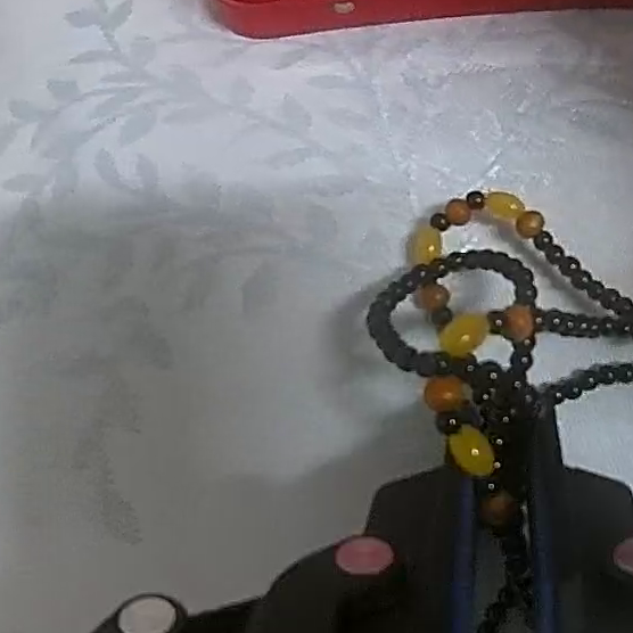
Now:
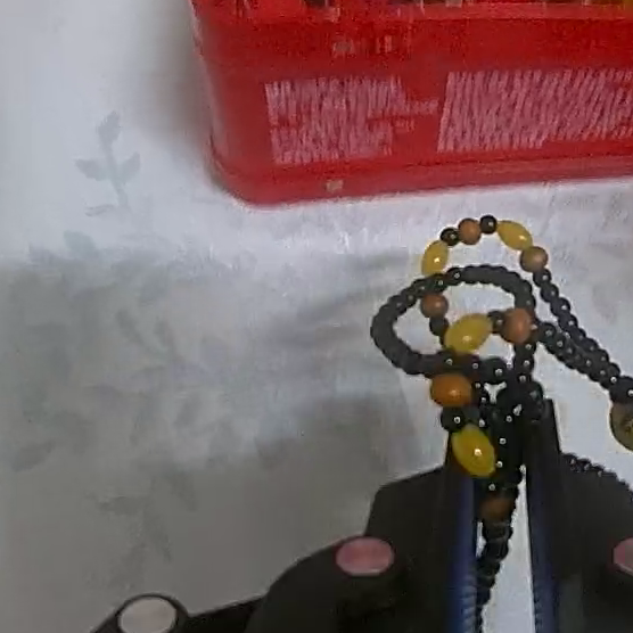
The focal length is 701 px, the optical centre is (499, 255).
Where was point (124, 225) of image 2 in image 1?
[111, 70]
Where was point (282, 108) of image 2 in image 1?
out of view
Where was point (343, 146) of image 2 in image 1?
out of view
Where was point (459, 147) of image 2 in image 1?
out of view
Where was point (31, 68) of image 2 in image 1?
out of view
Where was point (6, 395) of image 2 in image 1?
out of view
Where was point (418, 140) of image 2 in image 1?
out of view
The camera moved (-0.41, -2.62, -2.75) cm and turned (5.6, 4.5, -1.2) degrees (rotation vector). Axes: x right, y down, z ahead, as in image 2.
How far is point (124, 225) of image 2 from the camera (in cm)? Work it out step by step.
In image 1: (111, 70)
Lens distortion: too large to triangulate
Estimated depth ≈ 17.8 cm
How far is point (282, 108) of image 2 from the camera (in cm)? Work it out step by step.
In image 1: out of view, so can't triangulate
Estimated depth ≈ 16.0 cm
